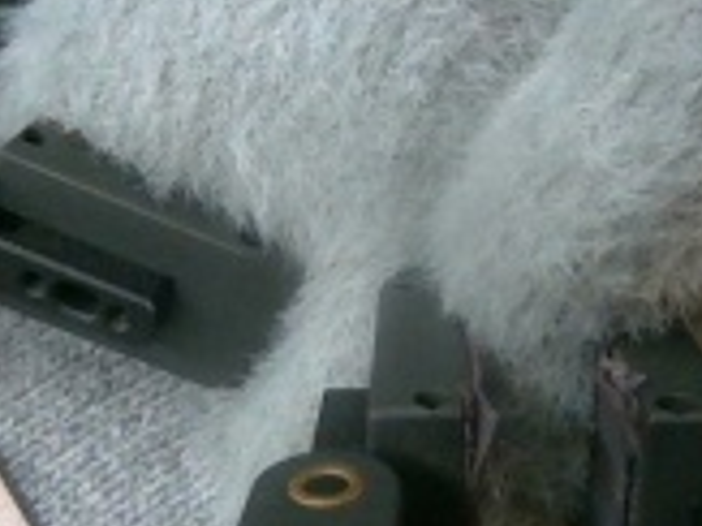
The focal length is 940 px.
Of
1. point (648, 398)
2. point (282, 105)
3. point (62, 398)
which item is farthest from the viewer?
point (62, 398)

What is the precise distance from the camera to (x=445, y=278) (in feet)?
0.348

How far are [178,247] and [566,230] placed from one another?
0.054 m

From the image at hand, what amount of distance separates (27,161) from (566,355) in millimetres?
67

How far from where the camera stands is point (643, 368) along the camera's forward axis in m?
0.081

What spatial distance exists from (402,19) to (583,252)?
0.140 ft

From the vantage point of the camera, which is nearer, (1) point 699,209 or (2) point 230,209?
(1) point 699,209

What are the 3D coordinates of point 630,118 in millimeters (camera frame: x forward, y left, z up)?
(81, -25, 13)

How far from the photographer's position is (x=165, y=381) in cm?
14.3

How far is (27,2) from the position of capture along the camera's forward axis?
13.6 centimetres

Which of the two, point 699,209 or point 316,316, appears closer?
point 699,209

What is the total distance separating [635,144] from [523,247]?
14 mm

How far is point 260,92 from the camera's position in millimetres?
119

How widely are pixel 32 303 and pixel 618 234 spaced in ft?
0.242

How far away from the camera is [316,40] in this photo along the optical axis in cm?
11.6

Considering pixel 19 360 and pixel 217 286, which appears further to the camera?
pixel 19 360

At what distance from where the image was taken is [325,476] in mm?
70

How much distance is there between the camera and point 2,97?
0.428 ft

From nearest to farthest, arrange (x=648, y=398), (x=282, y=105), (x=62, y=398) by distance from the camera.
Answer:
(x=648, y=398), (x=282, y=105), (x=62, y=398)

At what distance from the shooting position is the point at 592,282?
0.278ft

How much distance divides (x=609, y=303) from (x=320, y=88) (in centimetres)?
4.8

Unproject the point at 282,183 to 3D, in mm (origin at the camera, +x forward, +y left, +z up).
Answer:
(121, 8, 10)

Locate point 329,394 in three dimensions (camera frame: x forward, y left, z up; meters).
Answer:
(0.090, 0.002, -0.013)
